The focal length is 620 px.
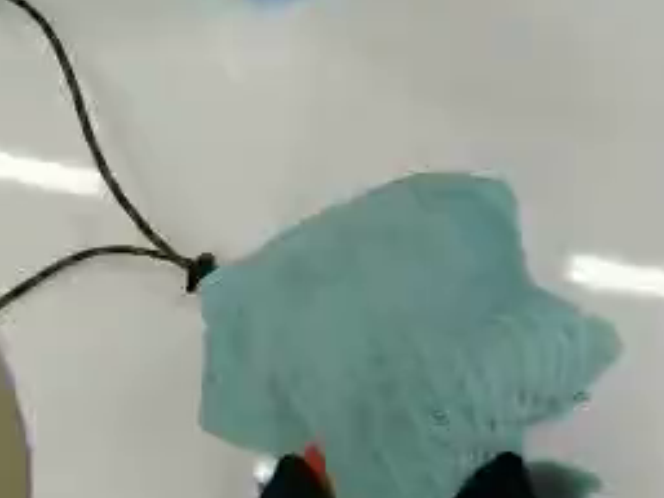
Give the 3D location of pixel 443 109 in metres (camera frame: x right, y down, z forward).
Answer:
(0.056, -0.068, 0.315)

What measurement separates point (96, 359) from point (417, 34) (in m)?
0.22

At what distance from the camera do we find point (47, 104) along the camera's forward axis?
1.032 feet

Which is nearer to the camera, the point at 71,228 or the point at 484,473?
the point at 484,473

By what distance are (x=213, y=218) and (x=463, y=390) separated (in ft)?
0.62

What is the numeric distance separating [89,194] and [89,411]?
99 mm

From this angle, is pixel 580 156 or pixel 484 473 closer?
pixel 484 473

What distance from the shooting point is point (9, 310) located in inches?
11.04

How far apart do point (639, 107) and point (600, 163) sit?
0.04 meters

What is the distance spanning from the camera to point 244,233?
0.29 meters

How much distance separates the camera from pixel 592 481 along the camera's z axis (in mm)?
250

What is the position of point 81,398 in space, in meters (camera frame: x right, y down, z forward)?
(-0.105, 0.064, 0.265)

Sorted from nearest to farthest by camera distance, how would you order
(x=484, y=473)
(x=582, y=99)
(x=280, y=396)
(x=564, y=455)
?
(x=484, y=473) < (x=280, y=396) < (x=564, y=455) < (x=582, y=99)

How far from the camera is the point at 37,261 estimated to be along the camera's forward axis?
288mm

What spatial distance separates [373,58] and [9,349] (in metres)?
0.22

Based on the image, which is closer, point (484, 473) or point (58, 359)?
point (484, 473)

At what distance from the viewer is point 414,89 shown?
319mm

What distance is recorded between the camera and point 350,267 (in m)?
0.15

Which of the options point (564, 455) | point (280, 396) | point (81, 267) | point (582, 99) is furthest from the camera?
point (582, 99)

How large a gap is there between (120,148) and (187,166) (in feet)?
0.11

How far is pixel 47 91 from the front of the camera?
1.040ft

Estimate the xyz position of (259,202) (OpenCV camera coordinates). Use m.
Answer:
(-0.033, -0.021, 0.297)

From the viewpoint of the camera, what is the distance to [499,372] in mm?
131
